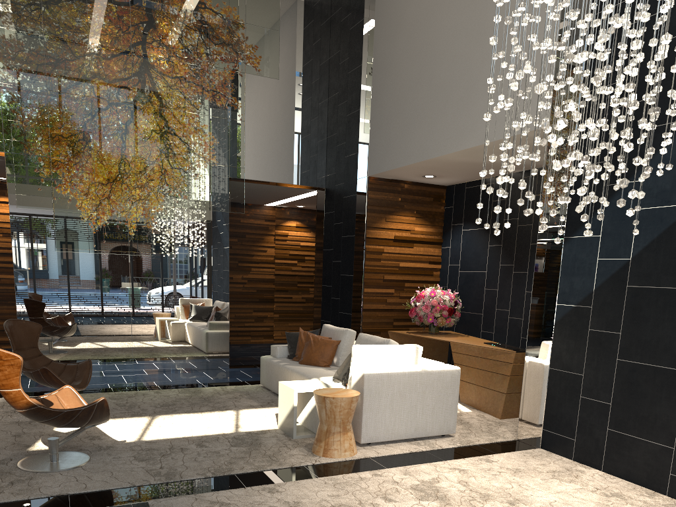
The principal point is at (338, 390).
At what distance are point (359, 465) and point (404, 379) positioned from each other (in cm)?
96

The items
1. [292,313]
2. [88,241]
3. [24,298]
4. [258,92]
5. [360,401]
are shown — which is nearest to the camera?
[360,401]

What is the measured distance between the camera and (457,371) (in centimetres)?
528

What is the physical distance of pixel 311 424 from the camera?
17.4ft

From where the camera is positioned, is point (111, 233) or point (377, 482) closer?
point (377, 482)

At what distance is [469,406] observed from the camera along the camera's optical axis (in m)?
6.76

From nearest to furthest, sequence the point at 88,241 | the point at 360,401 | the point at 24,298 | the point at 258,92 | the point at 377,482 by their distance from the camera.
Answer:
1. the point at 377,482
2. the point at 360,401
3. the point at 88,241
4. the point at 24,298
5. the point at 258,92

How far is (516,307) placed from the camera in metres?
7.12

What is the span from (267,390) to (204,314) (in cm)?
198

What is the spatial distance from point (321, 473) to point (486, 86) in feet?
13.5

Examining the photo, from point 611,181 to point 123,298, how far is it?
620cm

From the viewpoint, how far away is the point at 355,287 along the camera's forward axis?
8.18 meters

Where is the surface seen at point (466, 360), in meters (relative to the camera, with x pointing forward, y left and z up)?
(6.75, -1.52, 0.35)

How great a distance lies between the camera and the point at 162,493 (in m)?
3.82

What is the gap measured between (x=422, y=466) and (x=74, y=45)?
598cm

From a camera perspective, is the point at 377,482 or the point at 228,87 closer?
the point at 377,482

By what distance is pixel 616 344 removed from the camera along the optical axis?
441 cm

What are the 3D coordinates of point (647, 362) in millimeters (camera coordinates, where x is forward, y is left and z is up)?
(4187, -2275, 207)

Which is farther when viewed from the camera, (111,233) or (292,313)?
(292,313)

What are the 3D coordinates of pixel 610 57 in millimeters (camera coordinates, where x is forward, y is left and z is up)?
(4322, -2068, 2530)

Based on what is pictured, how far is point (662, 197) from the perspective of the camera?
13.2 feet

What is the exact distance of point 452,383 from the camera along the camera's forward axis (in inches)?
208

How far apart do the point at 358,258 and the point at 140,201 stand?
2.95 meters
